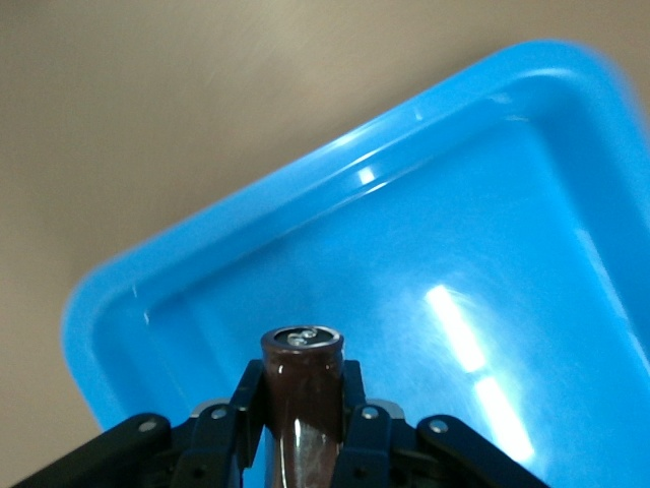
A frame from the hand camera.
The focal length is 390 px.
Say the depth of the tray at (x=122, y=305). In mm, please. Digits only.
176

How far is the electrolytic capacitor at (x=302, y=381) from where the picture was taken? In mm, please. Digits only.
128

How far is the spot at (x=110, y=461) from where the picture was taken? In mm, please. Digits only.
95

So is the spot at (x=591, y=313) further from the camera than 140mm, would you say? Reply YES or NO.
YES.

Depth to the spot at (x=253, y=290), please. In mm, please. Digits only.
195

